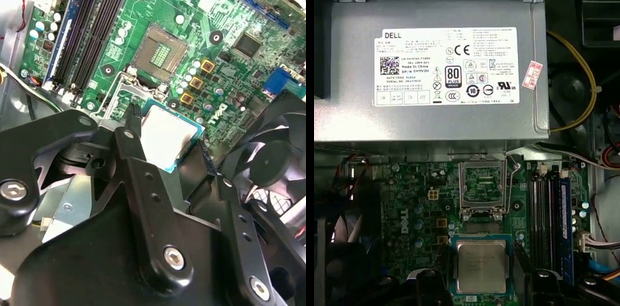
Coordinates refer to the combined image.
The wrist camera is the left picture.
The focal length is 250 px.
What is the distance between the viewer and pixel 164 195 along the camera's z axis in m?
0.083

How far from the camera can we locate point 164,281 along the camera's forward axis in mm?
58

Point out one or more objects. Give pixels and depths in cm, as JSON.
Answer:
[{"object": "cpu", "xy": [167, 135], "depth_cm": 14.9}, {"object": "open socket", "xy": [162, 55], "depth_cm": 23.9}, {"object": "black fan", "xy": [279, 166], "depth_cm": 17.5}]

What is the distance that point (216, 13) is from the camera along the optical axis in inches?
8.68

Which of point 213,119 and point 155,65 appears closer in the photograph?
point 155,65

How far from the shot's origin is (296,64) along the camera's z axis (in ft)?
0.789

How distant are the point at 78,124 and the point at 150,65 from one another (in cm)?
16.1

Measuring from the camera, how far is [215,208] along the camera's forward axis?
10.7 centimetres

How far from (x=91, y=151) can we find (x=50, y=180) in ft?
0.064

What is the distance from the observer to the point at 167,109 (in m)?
0.143

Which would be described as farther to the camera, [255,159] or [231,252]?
[255,159]

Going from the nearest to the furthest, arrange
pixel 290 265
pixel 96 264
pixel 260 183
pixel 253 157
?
pixel 96 264 → pixel 290 265 → pixel 260 183 → pixel 253 157

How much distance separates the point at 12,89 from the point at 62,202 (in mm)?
168

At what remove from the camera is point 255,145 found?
8.74 inches

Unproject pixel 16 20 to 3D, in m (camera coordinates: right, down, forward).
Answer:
(-0.131, -0.127, 0.235)

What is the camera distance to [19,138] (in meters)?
0.080

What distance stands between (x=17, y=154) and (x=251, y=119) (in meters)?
0.247

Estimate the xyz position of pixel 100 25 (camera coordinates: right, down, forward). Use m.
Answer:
(-0.047, -0.114, 0.222)
